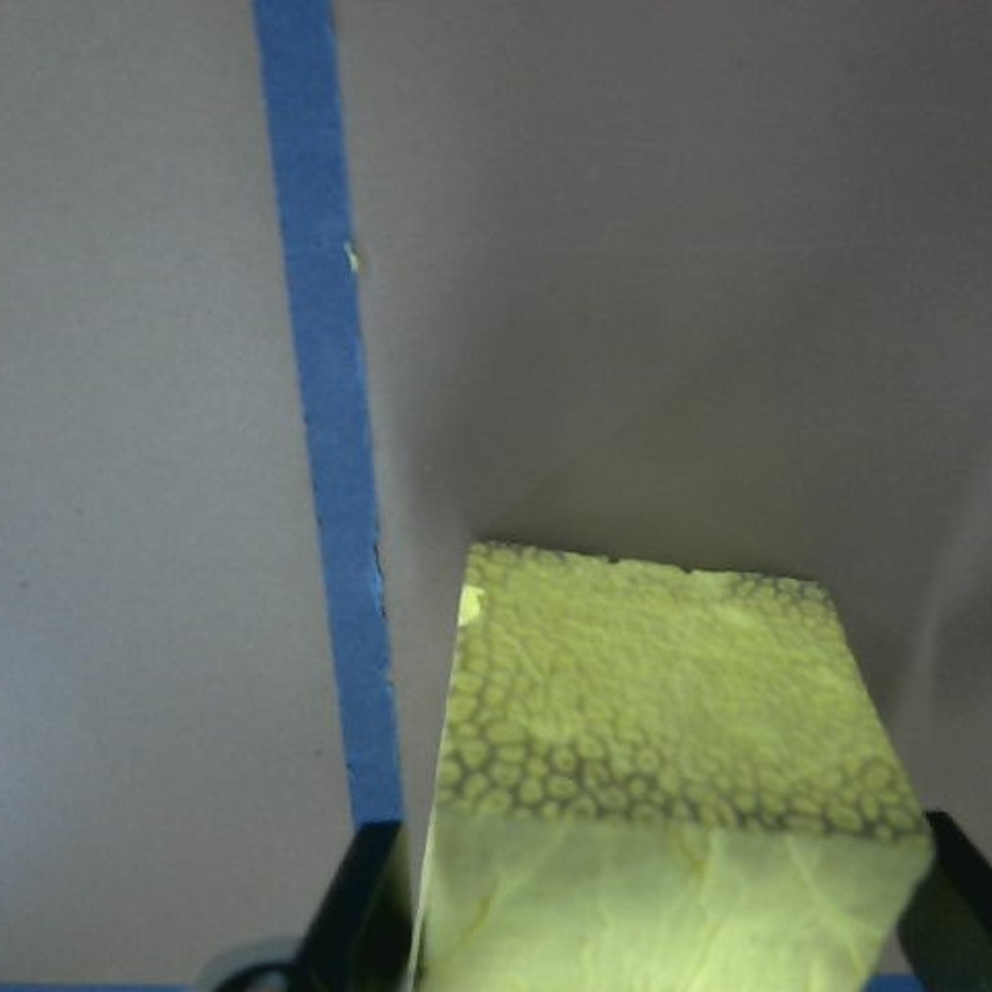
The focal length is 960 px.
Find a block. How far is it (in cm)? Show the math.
Location: (654, 786)
Endpoints: (437, 765), (924, 820)
Apparent size = √((924 − 437)² + (820 − 765)²) = 490 px
Actual size ≈ 5.7 cm
Distance from the camera = focal length × actual size / apparent size = 960 × 5.7 / 490 = 11.2 cm
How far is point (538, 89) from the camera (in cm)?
12.6
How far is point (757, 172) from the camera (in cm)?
13.2
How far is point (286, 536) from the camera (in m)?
0.157
